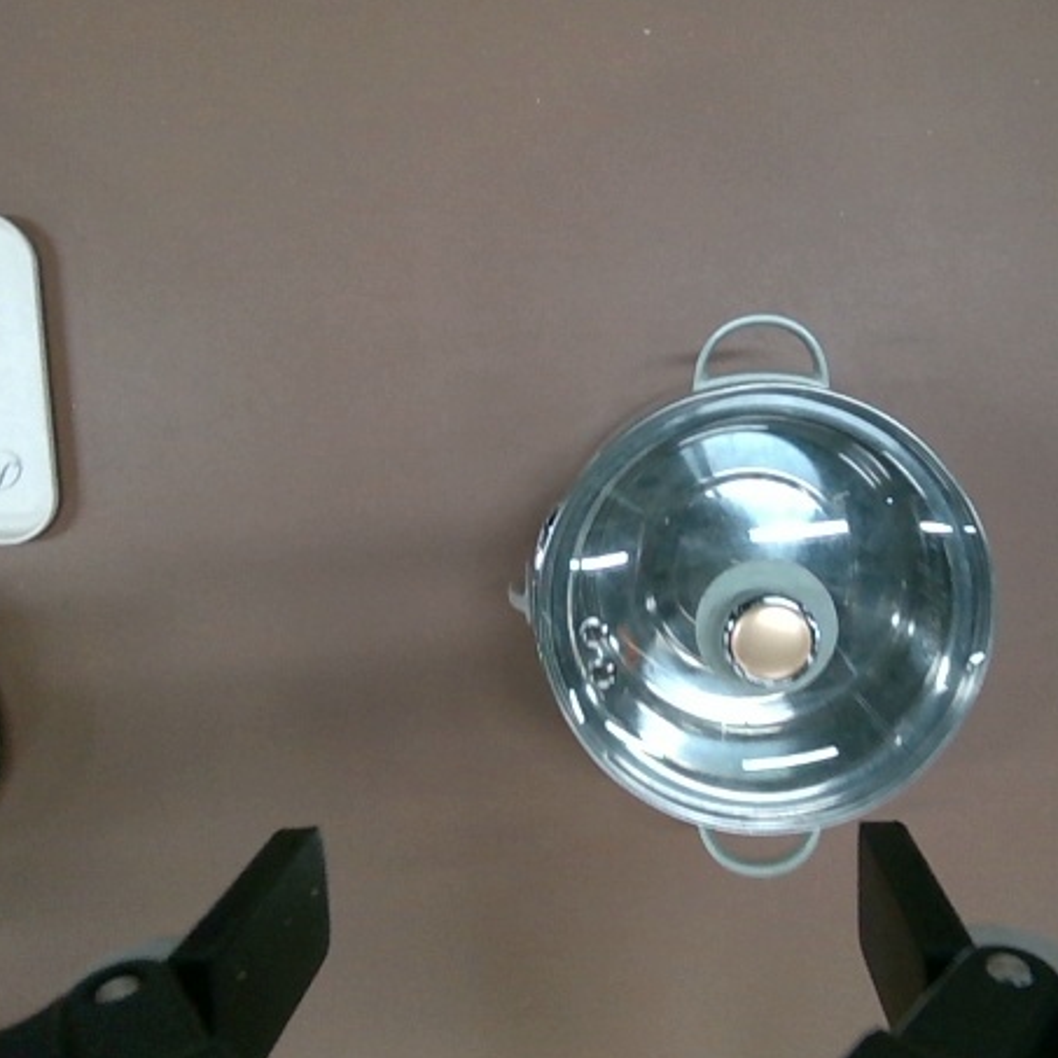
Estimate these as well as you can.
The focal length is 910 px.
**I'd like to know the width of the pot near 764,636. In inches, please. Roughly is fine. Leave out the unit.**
10

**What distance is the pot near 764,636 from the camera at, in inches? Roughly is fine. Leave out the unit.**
17

